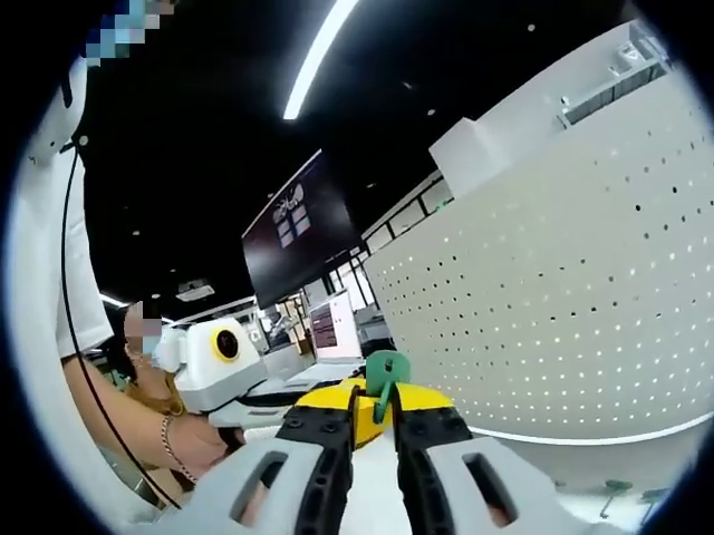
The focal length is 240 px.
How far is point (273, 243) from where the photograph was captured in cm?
81.8

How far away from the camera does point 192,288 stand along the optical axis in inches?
172.49

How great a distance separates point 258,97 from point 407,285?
217.8 cm

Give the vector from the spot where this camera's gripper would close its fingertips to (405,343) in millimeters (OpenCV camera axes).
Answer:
(56, 79, 307)

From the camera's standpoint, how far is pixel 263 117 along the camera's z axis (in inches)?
67.65

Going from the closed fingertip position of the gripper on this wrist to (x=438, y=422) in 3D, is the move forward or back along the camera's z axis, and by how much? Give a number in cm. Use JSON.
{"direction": "back", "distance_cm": 6.1}

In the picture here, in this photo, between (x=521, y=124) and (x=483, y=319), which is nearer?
(x=483, y=319)

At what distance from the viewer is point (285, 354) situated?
4055 mm

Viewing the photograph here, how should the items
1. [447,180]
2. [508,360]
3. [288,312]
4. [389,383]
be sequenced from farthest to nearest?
[288,312] → [447,180] → [508,360] → [389,383]

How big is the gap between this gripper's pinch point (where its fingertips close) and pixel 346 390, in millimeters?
42

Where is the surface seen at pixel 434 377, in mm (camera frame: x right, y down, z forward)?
(116, 187, 387)

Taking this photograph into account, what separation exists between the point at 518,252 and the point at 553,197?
7.3cm

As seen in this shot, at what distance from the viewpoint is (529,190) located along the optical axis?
0.608 feet

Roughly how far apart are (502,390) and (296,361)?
14.699 ft

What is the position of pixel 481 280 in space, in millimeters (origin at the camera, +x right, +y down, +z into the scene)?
(135, 8, 266)

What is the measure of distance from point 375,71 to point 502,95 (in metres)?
1.500

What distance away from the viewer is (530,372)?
0.744ft

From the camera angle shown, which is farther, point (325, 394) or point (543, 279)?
point (543, 279)

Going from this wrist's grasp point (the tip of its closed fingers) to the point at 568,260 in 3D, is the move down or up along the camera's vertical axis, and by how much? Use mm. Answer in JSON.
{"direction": "up", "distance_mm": 69}

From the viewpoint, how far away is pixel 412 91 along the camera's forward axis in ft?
6.586

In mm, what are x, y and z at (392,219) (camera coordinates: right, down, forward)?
(437, -1100, 4635)

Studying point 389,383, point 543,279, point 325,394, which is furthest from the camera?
point 543,279

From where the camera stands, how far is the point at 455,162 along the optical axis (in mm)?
2543

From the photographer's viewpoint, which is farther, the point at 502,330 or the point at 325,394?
the point at 502,330

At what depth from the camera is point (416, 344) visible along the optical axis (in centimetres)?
40.6

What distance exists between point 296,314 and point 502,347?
4261 millimetres

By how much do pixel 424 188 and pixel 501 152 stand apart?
1.720 metres
